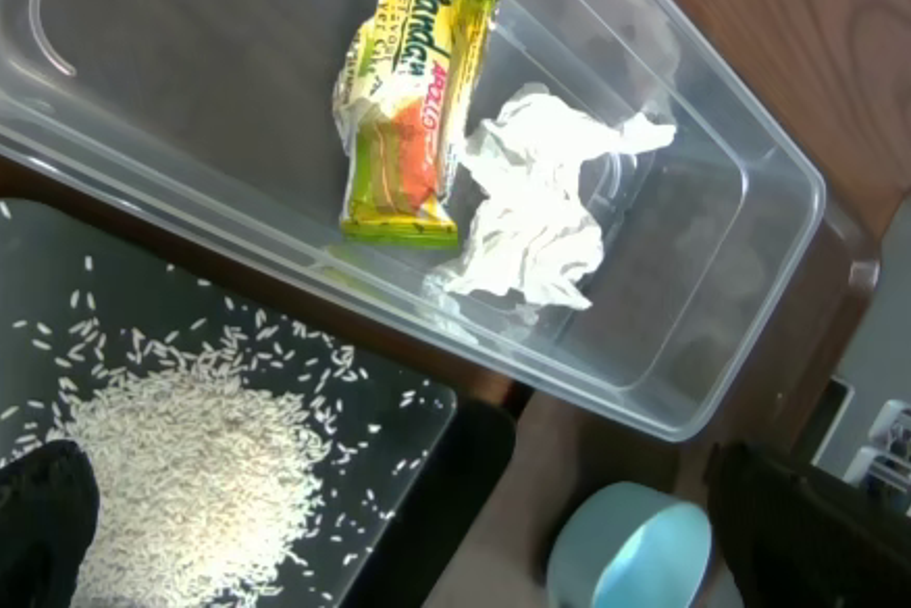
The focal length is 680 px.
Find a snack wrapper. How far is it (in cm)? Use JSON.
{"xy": [406, 80], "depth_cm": 25.0}
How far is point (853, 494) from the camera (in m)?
0.073
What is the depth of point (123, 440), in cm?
27.8
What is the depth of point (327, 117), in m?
0.285
